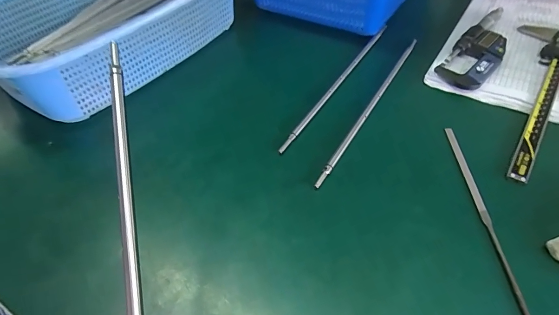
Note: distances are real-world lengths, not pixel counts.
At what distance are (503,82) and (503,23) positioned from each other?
119 millimetres

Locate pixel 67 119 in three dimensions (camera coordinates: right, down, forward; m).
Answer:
(-0.233, -0.042, 0.373)

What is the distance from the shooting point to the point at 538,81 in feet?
1.24

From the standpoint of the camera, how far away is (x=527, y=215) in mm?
280

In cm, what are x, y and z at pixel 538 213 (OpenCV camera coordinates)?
(21.4, 4.7, 28.1)

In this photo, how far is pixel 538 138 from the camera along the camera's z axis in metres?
0.33

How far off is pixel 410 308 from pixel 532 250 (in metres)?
0.11

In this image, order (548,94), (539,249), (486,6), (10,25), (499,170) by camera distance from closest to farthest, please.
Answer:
(539,249), (499,170), (548,94), (10,25), (486,6)

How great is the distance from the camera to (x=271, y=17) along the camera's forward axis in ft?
1.73

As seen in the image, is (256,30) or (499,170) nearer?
(499,170)

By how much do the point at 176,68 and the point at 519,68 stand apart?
419mm

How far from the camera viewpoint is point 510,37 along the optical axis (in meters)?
0.43

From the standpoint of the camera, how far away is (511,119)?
1.165ft

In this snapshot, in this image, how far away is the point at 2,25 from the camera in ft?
1.39

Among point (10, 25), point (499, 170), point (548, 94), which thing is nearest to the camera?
point (499, 170)

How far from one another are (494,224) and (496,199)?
2.5 cm

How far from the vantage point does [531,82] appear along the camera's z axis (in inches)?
14.98

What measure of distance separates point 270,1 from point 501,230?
42.3 centimetres

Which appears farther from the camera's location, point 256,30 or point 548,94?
point 256,30

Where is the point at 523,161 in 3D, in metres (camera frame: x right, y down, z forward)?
(0.222, 0.004, 0.310)

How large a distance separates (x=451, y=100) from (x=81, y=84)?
0.40 meters

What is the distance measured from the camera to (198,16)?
16.80 inches

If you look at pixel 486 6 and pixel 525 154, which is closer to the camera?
pixel 525 154
